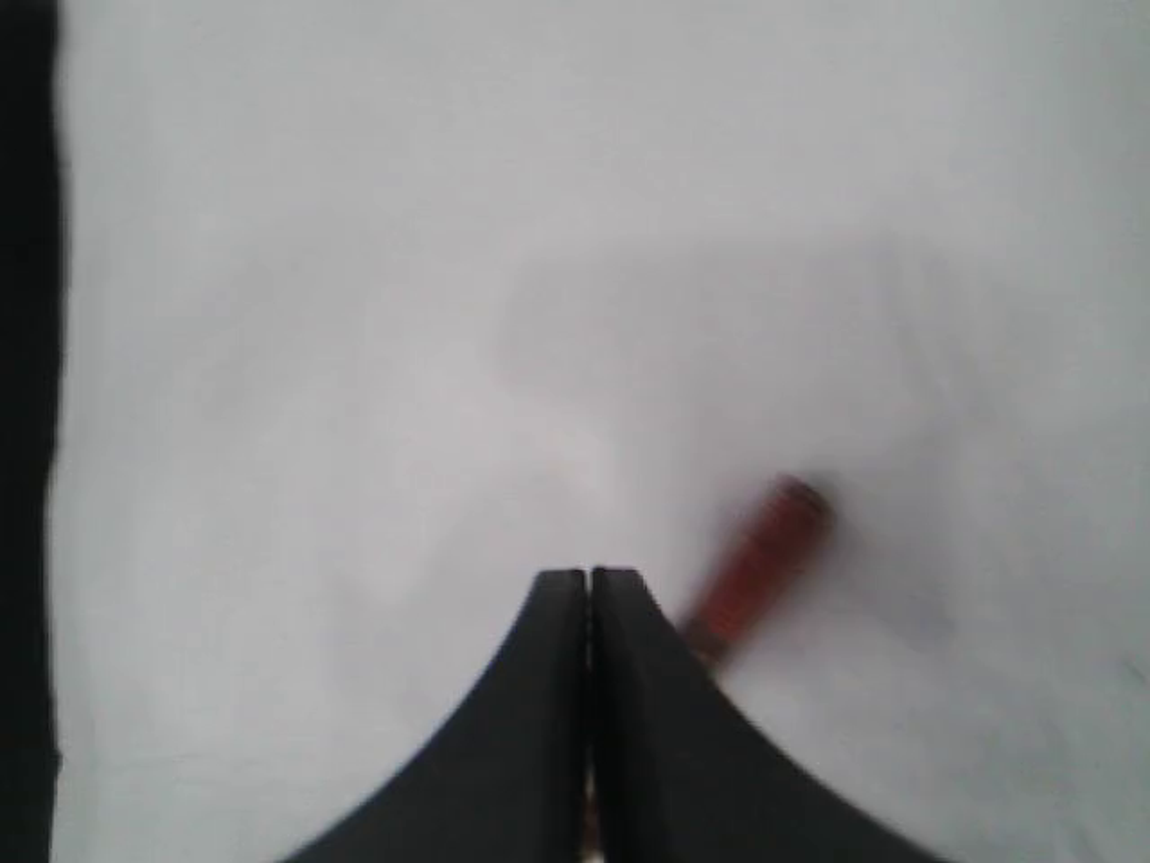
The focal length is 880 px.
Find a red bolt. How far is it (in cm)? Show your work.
Position in the image: (762, 554)
Endpoints: (728, 548), (784, 596)
Span in the image = sqrt((784 - 728)**2 + (596 - 548)**2) = 74 px
Physical span ~ 1.1 cm
Distance from the camera = focal length * physical span / span in the image = 880 * 1.1 / 74 = 13.1 cm
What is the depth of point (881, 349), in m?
0.130
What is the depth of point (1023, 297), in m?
0.119
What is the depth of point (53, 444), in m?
0.297
